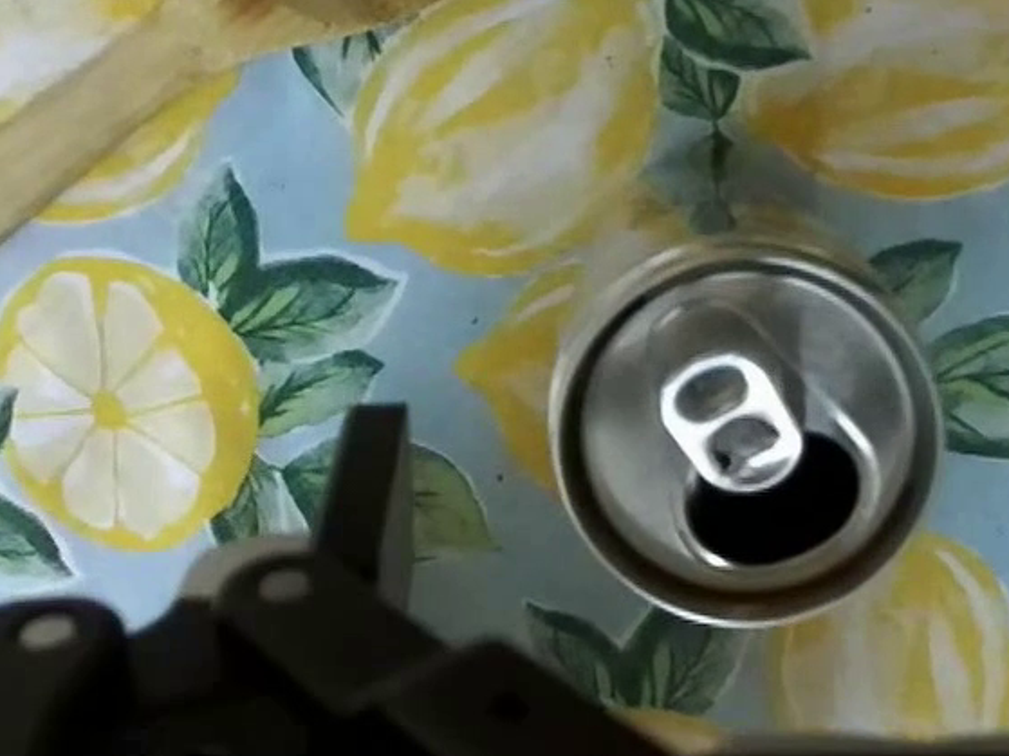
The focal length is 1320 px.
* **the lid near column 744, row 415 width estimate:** 5.3 cm.
